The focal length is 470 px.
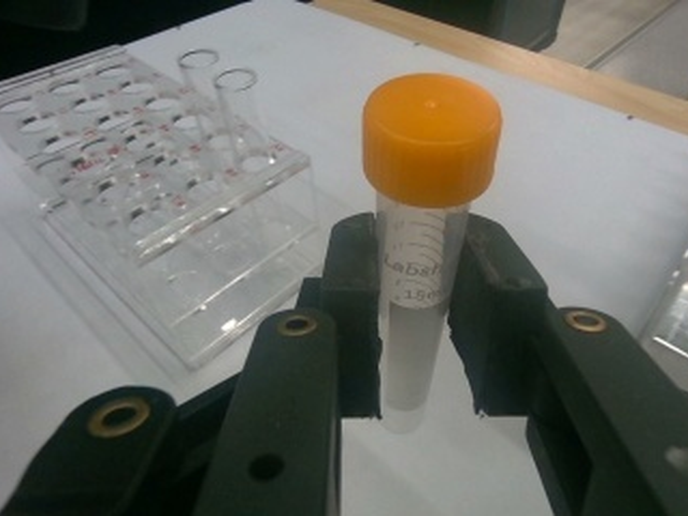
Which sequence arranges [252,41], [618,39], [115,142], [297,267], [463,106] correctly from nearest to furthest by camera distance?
[463,106] → [115,142] → [297,267] → [252,41] → [618,39]

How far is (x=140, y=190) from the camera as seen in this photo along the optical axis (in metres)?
0.19

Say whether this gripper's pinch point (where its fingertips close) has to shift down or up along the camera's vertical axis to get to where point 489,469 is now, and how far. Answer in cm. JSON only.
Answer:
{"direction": "down", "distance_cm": 7.2}

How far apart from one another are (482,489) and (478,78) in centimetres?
32.1

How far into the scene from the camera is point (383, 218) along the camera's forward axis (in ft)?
0.26

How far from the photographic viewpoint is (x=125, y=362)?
0.701ft

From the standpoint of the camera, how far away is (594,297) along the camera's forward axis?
0.734ft

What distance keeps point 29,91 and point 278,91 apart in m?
0.17

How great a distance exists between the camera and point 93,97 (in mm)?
237

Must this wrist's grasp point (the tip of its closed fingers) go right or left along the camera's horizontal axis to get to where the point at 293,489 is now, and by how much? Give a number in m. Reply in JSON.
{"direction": "left", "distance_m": 0.023}

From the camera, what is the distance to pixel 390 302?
3.63 inches

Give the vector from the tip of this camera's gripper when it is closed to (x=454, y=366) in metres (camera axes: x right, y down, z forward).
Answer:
(0.032, 0.039, 0.092)

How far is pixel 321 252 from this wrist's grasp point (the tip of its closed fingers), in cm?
14.4

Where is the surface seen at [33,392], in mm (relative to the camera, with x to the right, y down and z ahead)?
(-131, 57, 206)

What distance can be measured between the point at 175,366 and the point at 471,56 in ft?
1.30

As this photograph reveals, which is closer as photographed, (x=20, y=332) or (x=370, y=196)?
(x=20, y=332)

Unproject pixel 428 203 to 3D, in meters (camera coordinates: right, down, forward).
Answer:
(0.013, -0.008, 0.070)

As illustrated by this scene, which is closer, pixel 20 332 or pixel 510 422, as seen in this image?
pixel 510 422

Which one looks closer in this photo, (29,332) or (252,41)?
(29,332)

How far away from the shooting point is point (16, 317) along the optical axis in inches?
9.21

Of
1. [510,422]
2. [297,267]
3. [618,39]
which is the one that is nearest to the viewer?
[510,422]

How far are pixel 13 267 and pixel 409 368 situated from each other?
242mm

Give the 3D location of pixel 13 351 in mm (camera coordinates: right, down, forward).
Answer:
(-148, 42, 221)

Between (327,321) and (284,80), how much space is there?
0.35 metres

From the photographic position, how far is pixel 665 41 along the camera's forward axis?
2.01 meters

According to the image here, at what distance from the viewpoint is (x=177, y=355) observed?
0.21m

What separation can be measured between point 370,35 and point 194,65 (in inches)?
12.16
